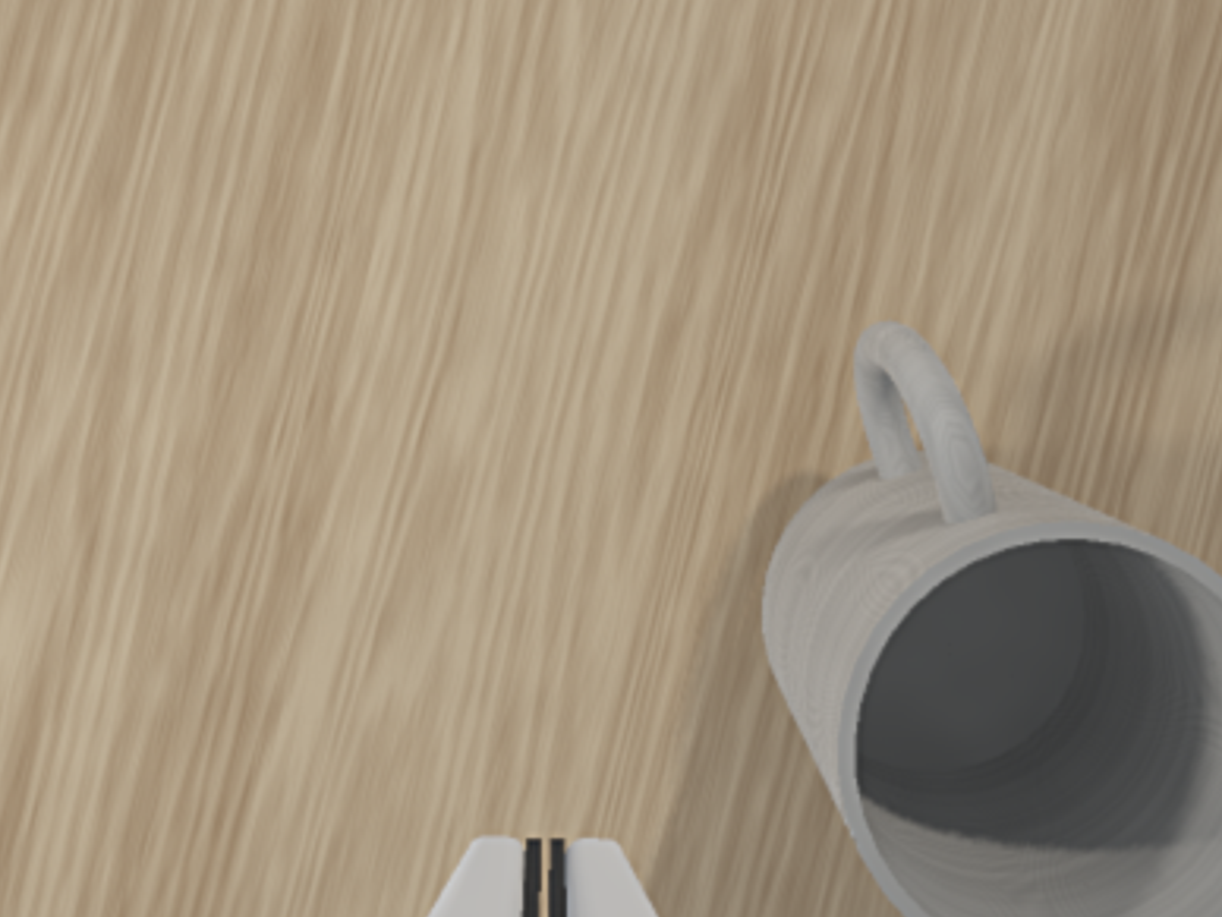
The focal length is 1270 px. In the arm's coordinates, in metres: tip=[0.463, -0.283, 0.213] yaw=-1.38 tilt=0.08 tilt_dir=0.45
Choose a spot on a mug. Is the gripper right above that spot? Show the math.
Mug: pixel (1028, 701)
Spot straight below the gripper: (567, 532)
Error right in the picture ≈ 0.114 m
Error up in the picture ≈ -0.038 m
Picture right, in the arm's axes = (cos(yaw), sin(yaw)) = (cos(-1.38), sin(-1.38)) = (0.190, -0.982)
Picture up, in the arm's axes = (-sin(yaw), cos(yaw)) = (0.982, 0.190)
Move = error right · picture right + error up · picture up = 0.114 · (0.190, -0.982) + (-0.038) · (0.982, 0.190) = (-0.016, -0.119) m
Goal = tip + move = (0.463, -0.283) + (-0.016, -0.119) = (0.447, -0.402) m
Distance to move = √((-0.016)² + (-0.119)²) = 0.120 m
Lined up (within 0.02 m)? 0.120 ≥ 0.02, so no
